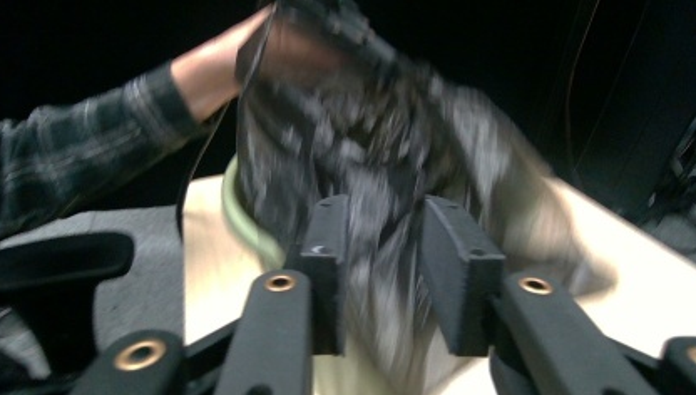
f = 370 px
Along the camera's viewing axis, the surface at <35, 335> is 49.5 centimetres out.
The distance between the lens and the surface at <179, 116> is 37.6 centimetres.
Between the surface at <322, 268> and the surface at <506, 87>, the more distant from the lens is the surface at <506, 87>.
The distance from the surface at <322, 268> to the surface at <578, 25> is 166.4 centimetres.
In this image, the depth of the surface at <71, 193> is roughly 38.6 centimetres.
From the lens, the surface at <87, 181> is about 38.6 centimetres away.
